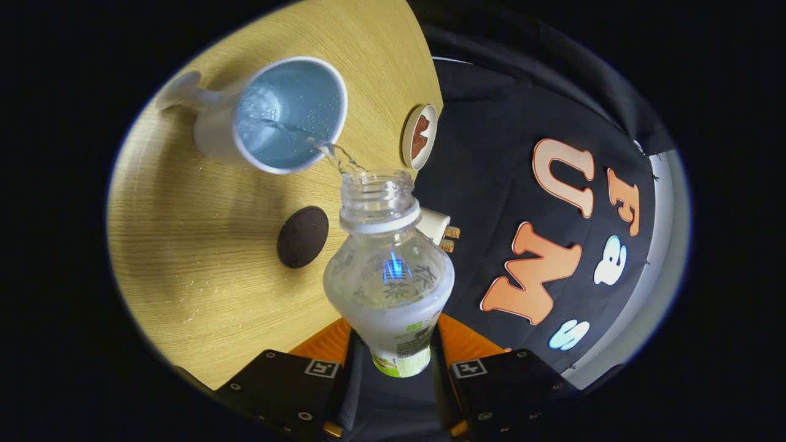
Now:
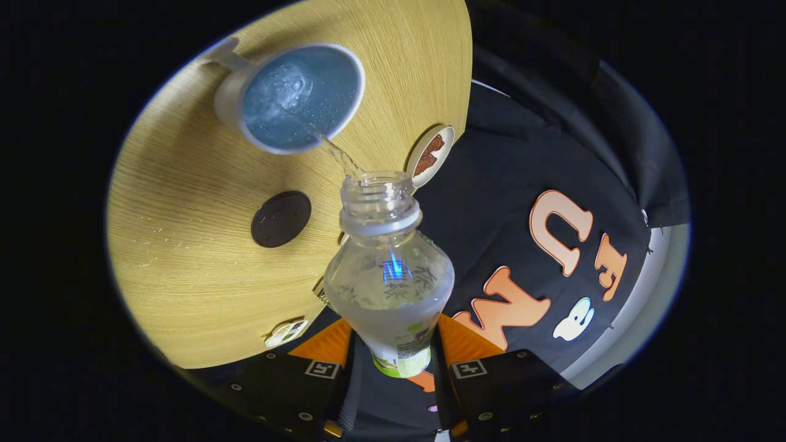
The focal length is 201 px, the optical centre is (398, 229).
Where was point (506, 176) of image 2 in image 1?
[497, 137]
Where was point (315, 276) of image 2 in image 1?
hidden
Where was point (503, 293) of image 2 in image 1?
[533, 249]
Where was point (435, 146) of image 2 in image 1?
[421, 126]
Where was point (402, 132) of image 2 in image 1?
[387, 122]
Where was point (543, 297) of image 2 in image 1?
[572, 244]
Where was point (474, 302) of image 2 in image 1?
[507, 264]
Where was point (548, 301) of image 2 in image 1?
[578, 247]
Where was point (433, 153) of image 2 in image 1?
[423, 133]
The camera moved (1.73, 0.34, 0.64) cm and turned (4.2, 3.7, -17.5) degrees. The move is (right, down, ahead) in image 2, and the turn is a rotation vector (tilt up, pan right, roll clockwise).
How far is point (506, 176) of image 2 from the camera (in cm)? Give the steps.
Match in image 1: (497, 137)
Lens distortion: too large to triangulate
Depth ≈ 67.4 cm
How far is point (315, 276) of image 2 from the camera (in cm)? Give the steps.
Match in image 1: hidden, so can't triangulate
Depth ≈ 52.6 cm
